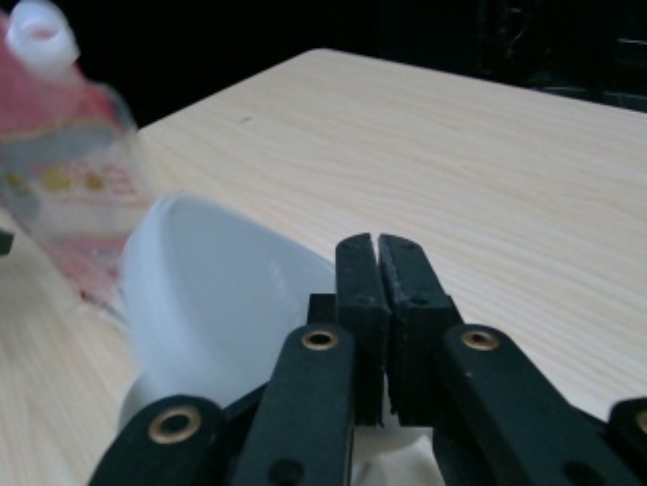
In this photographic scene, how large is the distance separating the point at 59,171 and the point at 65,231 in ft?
0.14

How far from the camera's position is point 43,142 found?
0.707 feet

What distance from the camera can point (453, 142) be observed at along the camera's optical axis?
0.42m

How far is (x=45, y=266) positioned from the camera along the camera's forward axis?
37.9 cm

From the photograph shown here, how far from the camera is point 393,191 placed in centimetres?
37.8

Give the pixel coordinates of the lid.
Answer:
(215, 304)

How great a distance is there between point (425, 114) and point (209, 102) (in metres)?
0.29

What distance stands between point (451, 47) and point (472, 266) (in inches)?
55.48

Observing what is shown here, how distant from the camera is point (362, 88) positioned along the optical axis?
550 millimetres

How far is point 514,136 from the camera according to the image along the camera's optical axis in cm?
41.1

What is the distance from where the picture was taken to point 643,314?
0.816 ft

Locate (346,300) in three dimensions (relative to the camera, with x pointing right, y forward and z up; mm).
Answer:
(4, 80, -11)

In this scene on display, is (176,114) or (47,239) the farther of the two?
(176,114)

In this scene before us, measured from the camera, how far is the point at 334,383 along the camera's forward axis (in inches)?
2.38

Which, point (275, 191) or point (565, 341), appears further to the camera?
point (275, 191)

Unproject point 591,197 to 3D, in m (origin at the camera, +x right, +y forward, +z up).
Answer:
(0.207, 0.331, 0.035)

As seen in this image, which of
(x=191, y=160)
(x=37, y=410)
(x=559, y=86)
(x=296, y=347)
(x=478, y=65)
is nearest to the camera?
(x=296, y=347)

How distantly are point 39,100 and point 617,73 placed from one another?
204.2 cm
